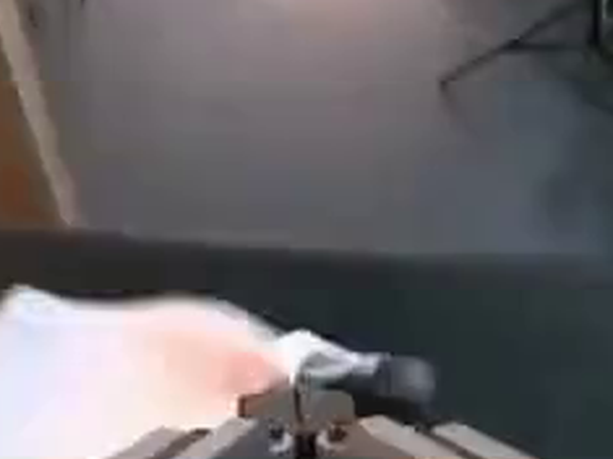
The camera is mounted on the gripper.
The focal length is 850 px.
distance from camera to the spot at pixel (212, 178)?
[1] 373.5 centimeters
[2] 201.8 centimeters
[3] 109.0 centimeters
[2] 201.8 centimeters
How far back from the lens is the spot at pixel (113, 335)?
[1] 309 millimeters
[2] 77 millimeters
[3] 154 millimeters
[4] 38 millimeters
[1] 309 millimeters
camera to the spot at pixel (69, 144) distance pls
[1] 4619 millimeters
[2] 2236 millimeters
[2] 2236 millimeters
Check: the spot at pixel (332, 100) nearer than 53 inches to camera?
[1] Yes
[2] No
[2] No
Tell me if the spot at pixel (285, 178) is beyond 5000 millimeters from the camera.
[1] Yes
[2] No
[2] No
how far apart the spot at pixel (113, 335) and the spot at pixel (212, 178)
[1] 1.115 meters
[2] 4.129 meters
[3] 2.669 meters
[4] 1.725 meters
[4] 1.725 meters
